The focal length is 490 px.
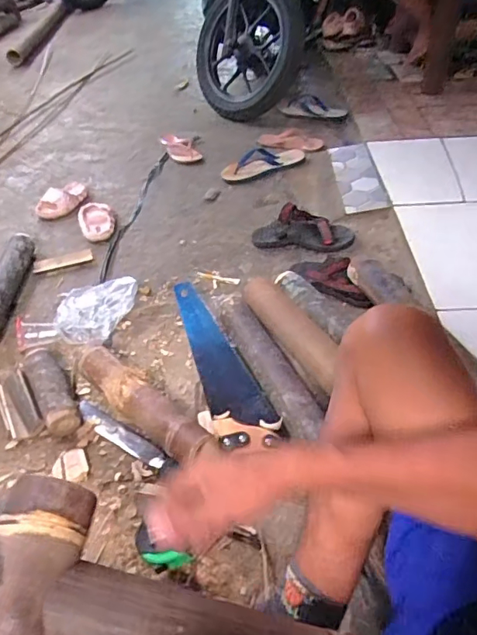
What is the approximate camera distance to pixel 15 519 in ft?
1.341

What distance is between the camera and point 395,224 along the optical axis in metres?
1.253

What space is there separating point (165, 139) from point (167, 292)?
754 millimetres

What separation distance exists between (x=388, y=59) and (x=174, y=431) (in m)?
1.899

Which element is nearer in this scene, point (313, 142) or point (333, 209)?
point (333, 209)

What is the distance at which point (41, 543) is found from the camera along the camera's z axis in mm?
399

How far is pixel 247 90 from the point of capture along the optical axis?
5.870 ft

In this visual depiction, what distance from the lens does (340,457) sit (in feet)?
1.432

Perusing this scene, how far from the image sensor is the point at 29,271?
4.041 ft

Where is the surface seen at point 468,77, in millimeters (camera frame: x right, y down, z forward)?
(797, -833, 1665)

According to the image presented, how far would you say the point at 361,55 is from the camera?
2.110 m

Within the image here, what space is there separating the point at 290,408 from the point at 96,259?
2.337ft

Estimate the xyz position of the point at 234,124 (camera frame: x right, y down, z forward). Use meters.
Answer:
(-0.014, -0.685, 1.717)

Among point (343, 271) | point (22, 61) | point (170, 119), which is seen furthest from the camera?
point (22, 61)

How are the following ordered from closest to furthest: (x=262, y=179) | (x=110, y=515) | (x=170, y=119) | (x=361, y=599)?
(x=361, y=599) → (x=110, y=515) → (x=262, y=179) → (x=170, y=119)

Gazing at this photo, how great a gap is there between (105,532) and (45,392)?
0.910 ft

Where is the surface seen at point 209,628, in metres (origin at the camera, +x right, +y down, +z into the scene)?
(-0.025, 0.261, 0.429)

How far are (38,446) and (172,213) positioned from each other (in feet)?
2.389

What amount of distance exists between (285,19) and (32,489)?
1908 mm

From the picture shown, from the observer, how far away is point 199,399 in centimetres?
93.7

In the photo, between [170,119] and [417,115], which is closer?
[417,115]

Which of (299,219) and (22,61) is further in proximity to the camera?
(22,61)

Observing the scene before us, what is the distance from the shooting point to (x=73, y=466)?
2.733ft
